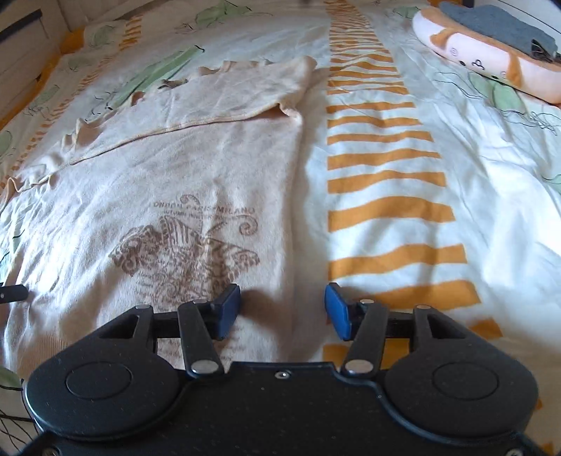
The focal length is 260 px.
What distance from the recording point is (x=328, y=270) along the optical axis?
0.154m

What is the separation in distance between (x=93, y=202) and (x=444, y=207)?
12.73 inches

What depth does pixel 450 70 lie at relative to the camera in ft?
0.904

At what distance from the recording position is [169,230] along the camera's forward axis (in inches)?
7.23

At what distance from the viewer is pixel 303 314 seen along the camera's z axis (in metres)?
0.141

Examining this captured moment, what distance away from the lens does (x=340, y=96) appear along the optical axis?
26.0 cm

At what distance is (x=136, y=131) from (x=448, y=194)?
1.158 ft

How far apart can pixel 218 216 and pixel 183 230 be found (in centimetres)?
2.8

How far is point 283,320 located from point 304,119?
0.185 metres

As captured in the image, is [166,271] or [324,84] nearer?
[166,271]

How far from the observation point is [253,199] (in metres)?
0.187

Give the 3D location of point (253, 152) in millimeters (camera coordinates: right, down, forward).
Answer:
(-26, -67, 219)

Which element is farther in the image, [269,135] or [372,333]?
[269,135]

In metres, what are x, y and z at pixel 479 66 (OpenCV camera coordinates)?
(0.313, -0.261, 0.266)

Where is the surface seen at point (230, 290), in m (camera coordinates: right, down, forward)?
(-0.027, 0.030, 0.128)

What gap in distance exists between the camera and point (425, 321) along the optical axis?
7.6 cm

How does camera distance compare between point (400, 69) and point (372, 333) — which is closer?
point (372, 333)

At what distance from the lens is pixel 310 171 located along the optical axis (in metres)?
0.198

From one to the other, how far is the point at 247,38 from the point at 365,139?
0.434 metres

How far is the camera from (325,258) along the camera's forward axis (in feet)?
0.521

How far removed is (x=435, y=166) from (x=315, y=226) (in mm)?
113

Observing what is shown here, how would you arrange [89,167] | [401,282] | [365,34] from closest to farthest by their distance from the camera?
[401,282] → [89,167] → [365,34]

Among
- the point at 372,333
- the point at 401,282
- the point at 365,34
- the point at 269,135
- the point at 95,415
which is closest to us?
the point at 95,415
